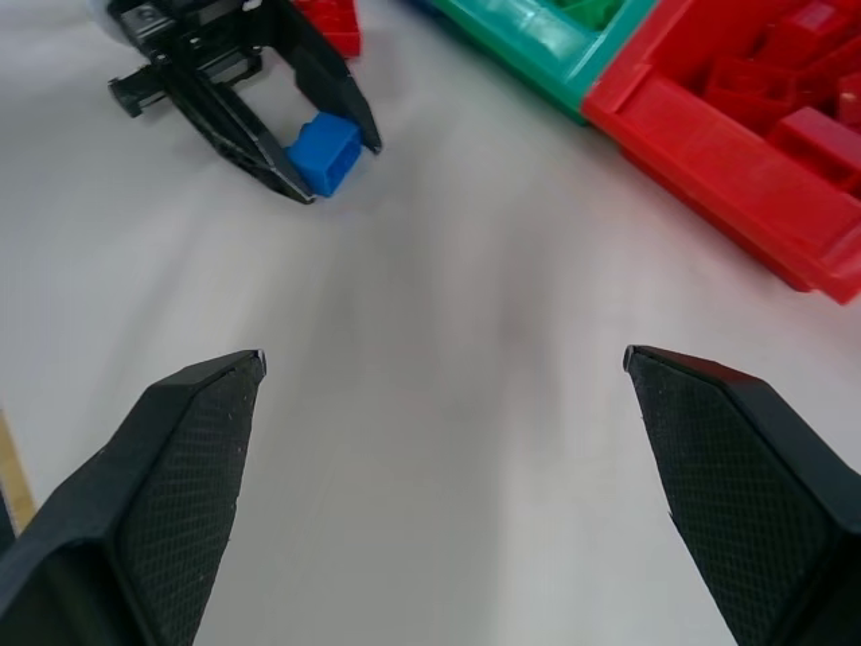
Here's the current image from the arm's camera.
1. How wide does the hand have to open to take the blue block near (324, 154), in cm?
2.3
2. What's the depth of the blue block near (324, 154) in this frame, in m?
0.204
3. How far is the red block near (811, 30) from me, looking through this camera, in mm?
226
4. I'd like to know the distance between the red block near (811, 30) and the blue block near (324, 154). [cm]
21.5
